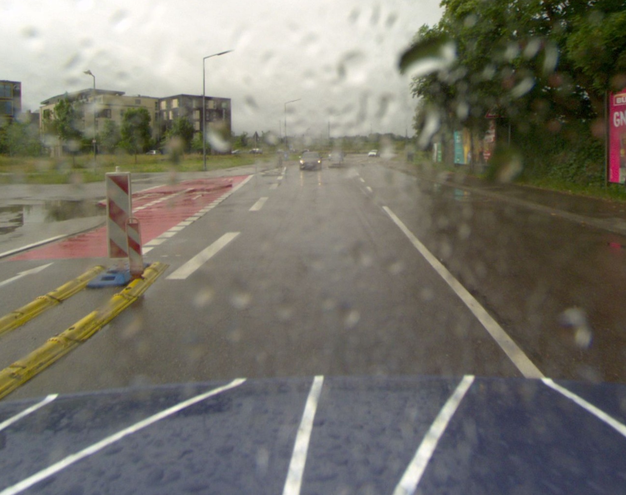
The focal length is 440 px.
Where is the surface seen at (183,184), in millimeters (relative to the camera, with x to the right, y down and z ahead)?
(-6233, -3041, 21384)

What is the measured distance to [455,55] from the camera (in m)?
16.0

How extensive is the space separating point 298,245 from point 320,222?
231 cm

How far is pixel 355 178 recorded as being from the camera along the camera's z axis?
23.7 metres

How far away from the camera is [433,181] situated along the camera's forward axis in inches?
822

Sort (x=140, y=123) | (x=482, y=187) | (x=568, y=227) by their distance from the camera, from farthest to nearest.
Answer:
(x=140, y=123), (x=482, y=187), (x=568, y=227)

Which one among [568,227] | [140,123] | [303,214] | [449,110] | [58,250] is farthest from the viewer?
[140,123]

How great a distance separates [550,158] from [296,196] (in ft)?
29.6

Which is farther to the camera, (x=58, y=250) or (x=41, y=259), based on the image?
(x=58, y=250)

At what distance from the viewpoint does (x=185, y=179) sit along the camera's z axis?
85.3 ft

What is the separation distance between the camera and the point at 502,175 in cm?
1826

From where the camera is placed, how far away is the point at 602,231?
8.35 metres

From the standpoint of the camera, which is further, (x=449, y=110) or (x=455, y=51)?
(x=449, y=110)

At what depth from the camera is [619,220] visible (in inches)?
365

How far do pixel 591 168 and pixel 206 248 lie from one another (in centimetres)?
1144

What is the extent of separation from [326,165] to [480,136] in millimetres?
21801

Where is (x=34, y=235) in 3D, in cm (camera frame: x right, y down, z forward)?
(-582, -30, 957)

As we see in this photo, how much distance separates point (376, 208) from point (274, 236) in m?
4.11

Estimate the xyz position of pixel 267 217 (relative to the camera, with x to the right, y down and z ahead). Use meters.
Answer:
(-1.09, -0.78, 10.99)

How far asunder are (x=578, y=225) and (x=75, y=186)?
21.2m

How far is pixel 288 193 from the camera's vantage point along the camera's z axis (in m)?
16.4

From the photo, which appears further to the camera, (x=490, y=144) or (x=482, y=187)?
(x=490, y=144)

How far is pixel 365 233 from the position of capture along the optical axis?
8.55 meters
